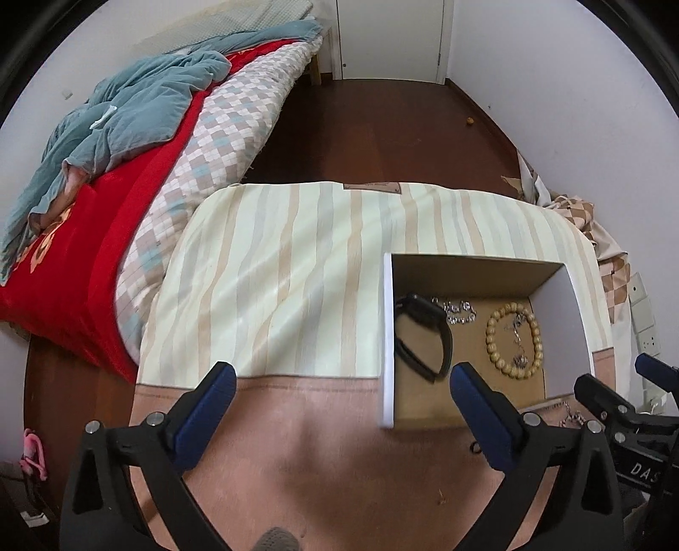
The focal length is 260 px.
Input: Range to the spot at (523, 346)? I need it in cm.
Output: 21.0
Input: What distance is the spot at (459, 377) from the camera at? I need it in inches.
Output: 3.9
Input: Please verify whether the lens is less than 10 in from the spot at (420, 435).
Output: yes
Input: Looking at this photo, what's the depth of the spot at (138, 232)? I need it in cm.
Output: 26.3
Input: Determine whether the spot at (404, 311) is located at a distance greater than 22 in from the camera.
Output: no
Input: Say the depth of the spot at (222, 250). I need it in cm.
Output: 27.9
